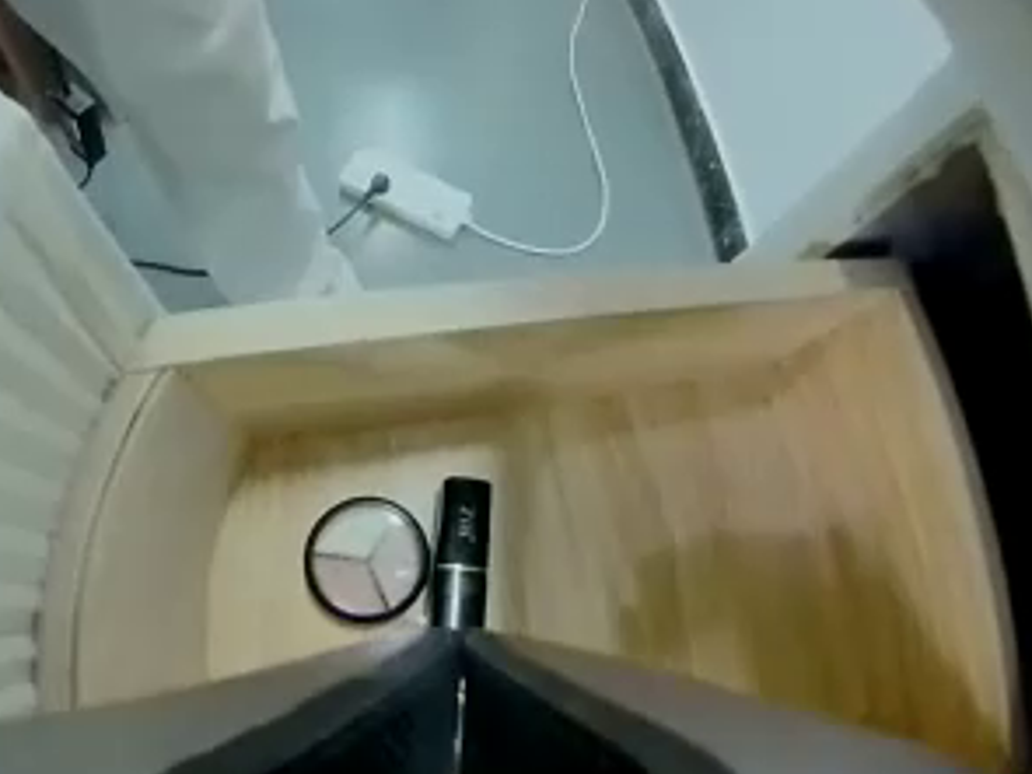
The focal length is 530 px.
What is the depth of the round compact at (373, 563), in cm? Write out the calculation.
Actual size ≈ 5.3 cm
Edge pixels: (306, 563), (432, 563)
Apparent size = 432 − 306 = 126 px
Depth = focal length × actual size / apparent size = 530 × 5.3 / 126 = 22.3 cm
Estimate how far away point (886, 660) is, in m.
0.18
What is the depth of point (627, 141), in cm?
107.8
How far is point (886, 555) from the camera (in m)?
0.19
